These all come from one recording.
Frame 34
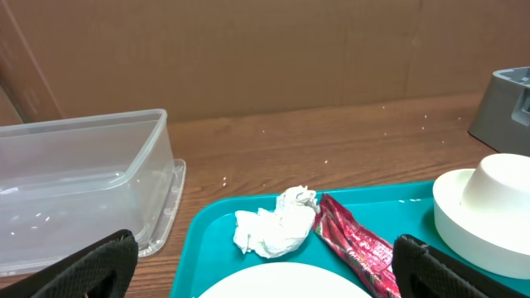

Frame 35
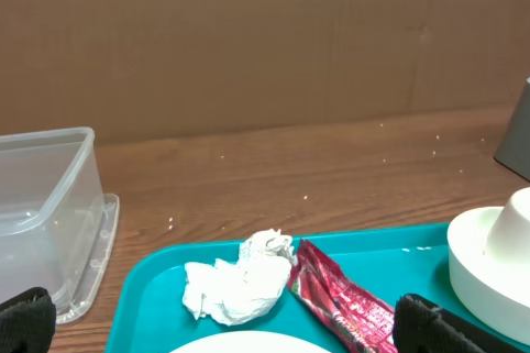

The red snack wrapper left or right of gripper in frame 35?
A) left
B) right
B
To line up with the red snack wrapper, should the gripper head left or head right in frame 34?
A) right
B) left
A
